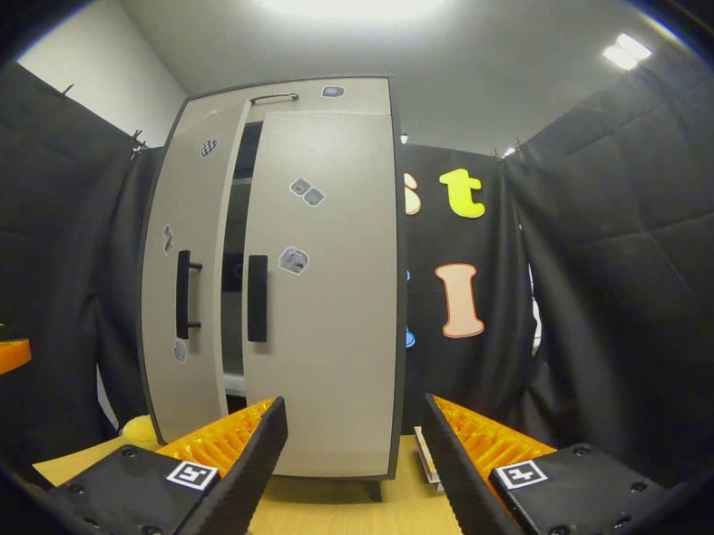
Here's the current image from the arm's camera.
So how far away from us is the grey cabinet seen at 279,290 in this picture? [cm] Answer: 41.5 cm
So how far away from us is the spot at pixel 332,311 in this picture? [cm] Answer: 42.8 cm
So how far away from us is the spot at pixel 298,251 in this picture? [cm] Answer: 42.8 cm
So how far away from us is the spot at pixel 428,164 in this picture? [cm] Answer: 120.2 cm
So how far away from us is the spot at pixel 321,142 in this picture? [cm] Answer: 46.1 cm
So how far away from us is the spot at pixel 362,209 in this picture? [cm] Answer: 45.9 cm
